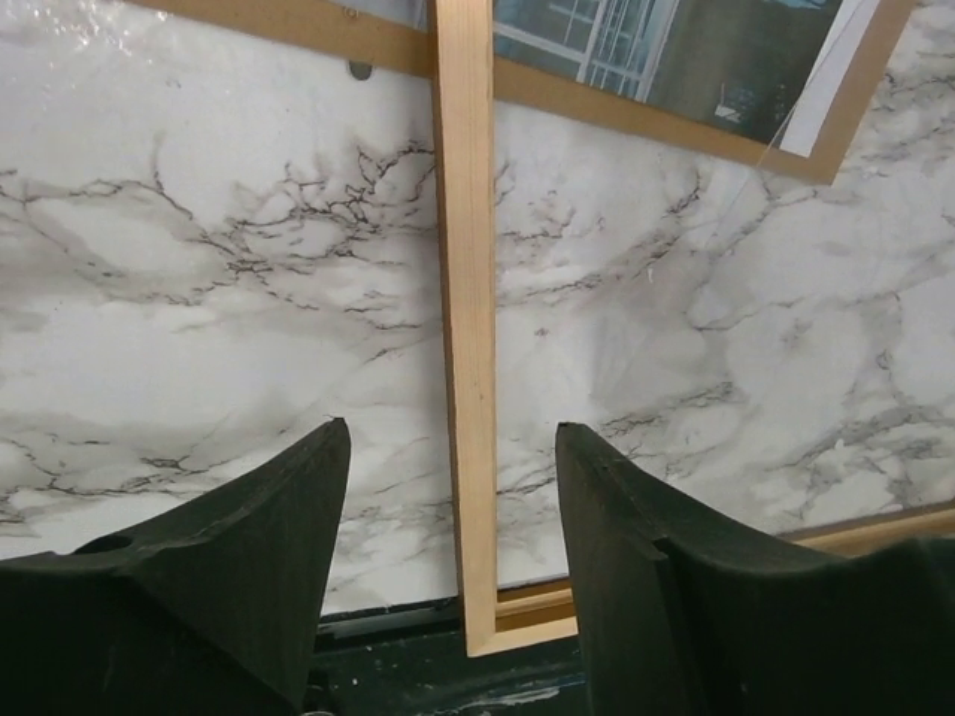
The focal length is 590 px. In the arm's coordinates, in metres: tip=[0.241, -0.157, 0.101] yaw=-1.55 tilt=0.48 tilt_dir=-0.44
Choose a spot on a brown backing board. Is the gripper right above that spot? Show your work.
Brown backing board: at (320, 26)
Going straight down, the gripper lands at: (411, 315)
Gap right in the image ≈ -0.024 m
Gap up in the image ≈ 0.099 m
Image right, in the arm's axes = (cos(yaw), sin(yaw)) = (cos(-1.55), sin(-1.55)) = (0.021, -1.000)
Image up, in the arm's axes = (-sin(yaw), cos(yaw)) = (1.000, 0.021)
Move = gap right · image right + gap up · image up = -0.024 · (0.021, -1.000) + 0.099 · (1.000, 0.021) = (0.098, 0.026) m
New position = tip + move = (0.241, -0.157) + (0.098, 0.026) = (0.339, -0.131) m
Length of the move = √(0.098² + 0.026²) = 0.101 m
Lined up (within 0.02 m)? 0.101 ≥ 0.02, so no
